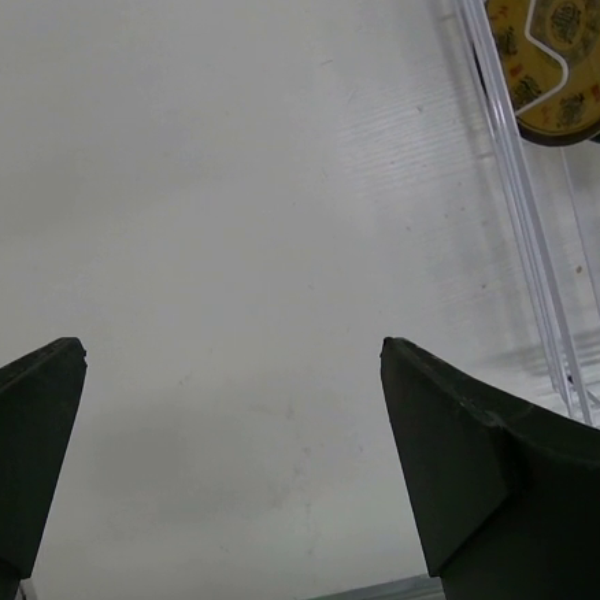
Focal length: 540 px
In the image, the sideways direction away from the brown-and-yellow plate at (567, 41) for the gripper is left.
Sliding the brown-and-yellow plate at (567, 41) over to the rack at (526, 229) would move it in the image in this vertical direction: down.
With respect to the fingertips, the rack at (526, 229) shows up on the right side of the frame.
